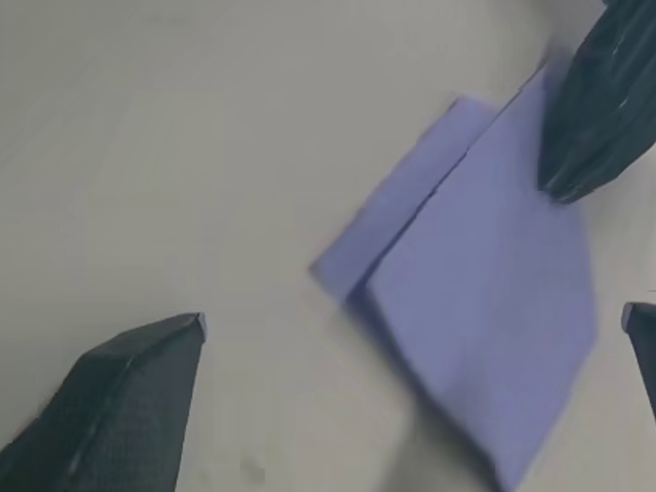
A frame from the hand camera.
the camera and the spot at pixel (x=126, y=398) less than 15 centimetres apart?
yes

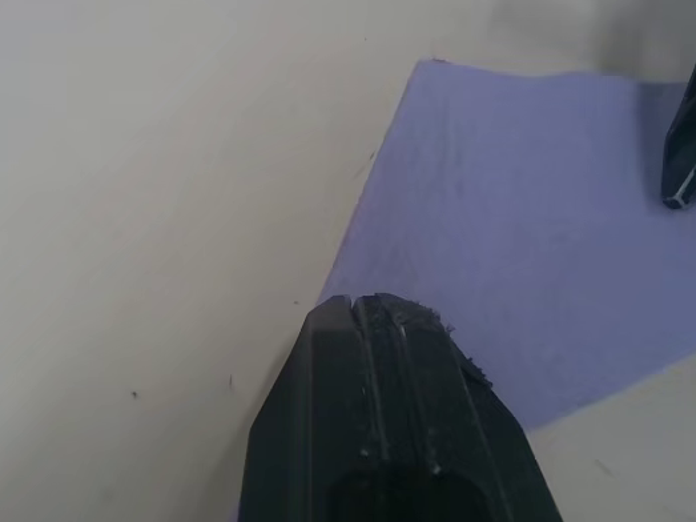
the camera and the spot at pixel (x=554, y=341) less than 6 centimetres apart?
no

